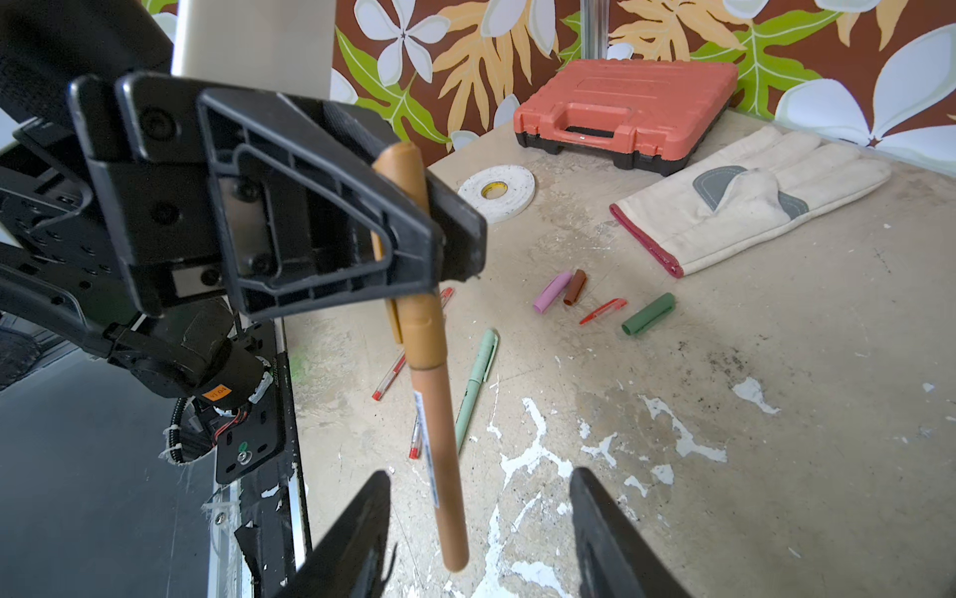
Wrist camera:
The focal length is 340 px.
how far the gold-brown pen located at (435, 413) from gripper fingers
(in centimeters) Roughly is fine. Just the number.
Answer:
2
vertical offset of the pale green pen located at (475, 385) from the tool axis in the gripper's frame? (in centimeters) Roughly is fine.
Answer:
13 down
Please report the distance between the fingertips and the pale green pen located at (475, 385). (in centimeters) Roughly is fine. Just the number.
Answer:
24
